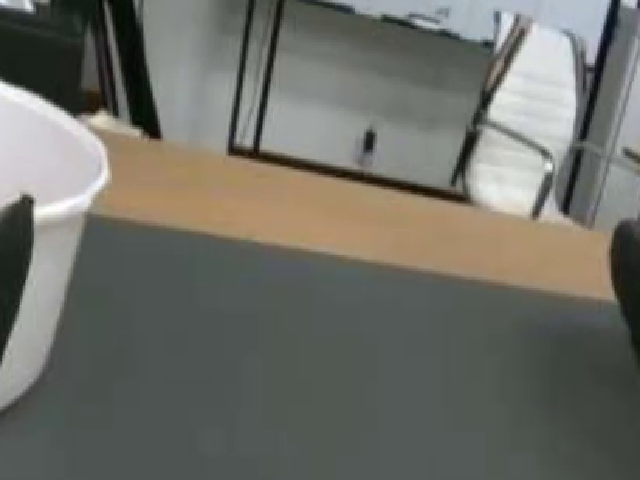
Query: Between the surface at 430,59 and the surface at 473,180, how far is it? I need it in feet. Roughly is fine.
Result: roughly 3 feet
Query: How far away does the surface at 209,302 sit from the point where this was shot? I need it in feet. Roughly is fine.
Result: roughly 2 feet
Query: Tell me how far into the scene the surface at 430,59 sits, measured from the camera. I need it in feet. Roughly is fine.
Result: roughly 11 feet
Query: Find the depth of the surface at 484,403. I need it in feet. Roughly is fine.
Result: roughly 2 feet
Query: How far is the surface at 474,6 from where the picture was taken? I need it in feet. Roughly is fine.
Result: roughly 10 feet
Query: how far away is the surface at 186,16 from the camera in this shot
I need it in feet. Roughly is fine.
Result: roughly 10 feet
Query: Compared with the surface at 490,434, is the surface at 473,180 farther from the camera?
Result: yep
